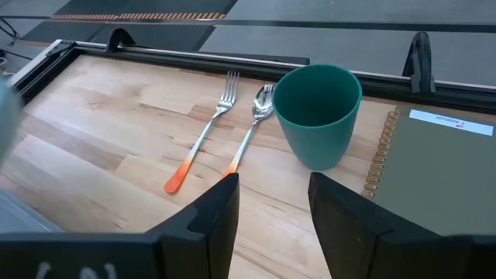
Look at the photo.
Query: Sorting the image centre and the notebook by x ascending, which comes first, the centre or the object?
Result: the centre
Query: In a selfie-style mirrored version of this photo, is the notebook on the left side?
Result: yes
Query: As the wrist camera sees it, which direction, right or left, brings the gripper toward contact with the teal cup?
Result: right
